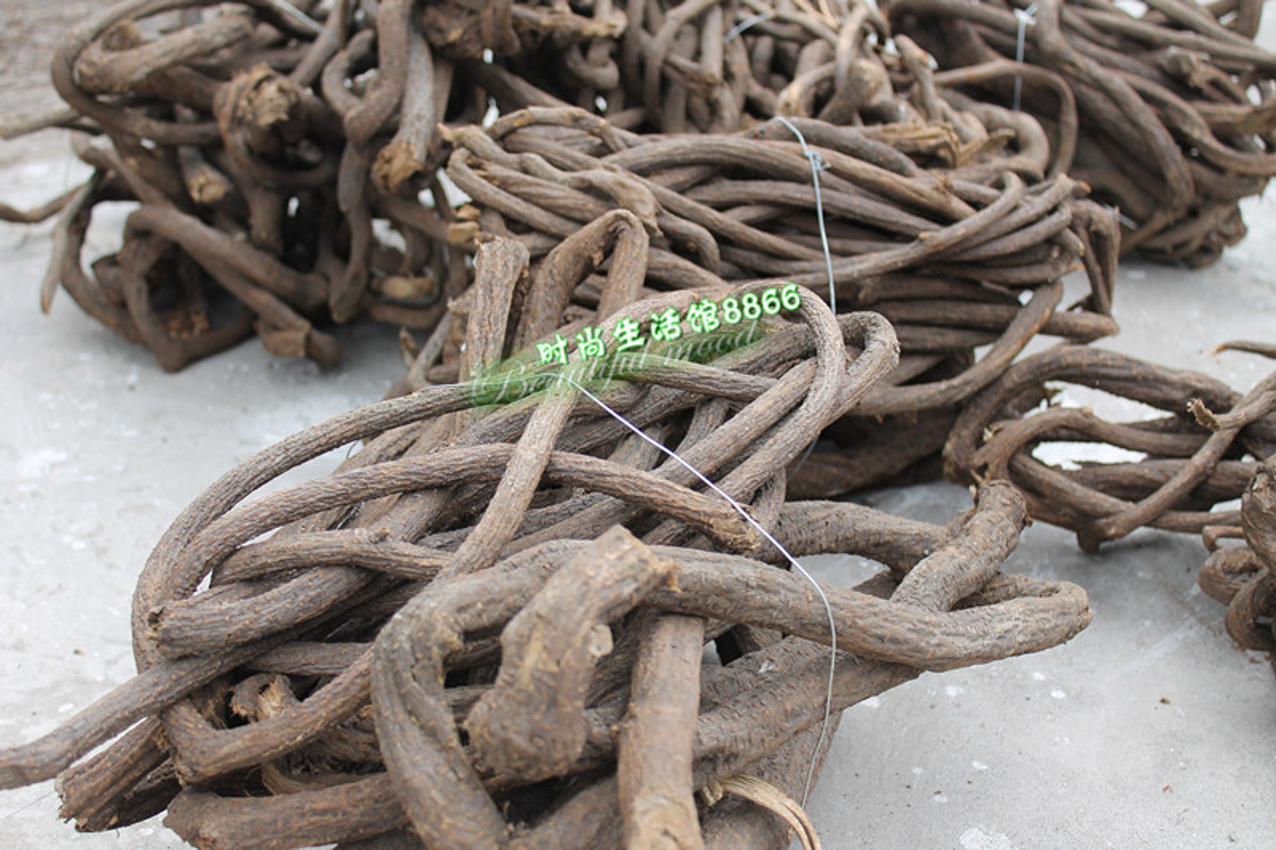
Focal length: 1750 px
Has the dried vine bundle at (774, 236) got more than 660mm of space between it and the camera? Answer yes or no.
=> Yes.
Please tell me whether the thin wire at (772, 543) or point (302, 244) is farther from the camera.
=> I'd go with point (302, 244).
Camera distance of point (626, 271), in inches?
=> It's about 52.6in away.
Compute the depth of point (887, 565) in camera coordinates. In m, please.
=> 1.272m or so.
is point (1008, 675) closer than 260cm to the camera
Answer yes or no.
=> Yes.
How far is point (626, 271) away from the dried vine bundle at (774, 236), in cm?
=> They're about 17.5cm apart.
